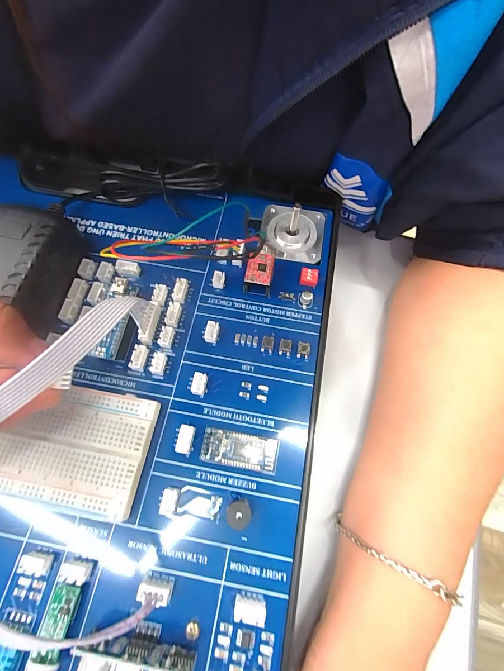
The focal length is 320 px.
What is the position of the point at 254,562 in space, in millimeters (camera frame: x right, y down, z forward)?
(1, 104, 144)

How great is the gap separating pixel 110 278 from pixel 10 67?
0.398ft

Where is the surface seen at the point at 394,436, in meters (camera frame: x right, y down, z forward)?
(0.071, 0.051, 0.159)

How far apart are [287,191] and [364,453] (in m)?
0.178

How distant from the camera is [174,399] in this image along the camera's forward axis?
6.73 inches

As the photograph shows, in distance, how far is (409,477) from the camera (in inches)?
5.72

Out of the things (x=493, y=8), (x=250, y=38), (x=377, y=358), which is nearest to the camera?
(x=493, y=8)

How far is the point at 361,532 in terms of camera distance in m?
0.148

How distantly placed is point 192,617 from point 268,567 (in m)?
0.038

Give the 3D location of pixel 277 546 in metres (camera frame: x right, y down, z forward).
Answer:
(0.012, 0.098, 0.147)

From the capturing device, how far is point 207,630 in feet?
0.442

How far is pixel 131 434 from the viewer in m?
0.155

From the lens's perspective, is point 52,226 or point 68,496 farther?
point 52,226

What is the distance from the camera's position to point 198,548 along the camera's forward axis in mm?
146

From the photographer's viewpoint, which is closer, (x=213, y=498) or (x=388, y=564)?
(x=388, y=564)

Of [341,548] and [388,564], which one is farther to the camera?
[341,548]

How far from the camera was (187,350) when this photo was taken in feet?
0.595

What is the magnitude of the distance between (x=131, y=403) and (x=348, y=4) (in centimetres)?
19.9

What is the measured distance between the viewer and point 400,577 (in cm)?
12.9

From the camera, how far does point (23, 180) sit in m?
0.223

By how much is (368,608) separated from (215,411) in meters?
0.105

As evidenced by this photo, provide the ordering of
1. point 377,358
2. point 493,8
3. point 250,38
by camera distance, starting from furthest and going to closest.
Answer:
point 377,358
point 250,38
point 493,8

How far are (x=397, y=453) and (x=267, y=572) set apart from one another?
0.082 metres
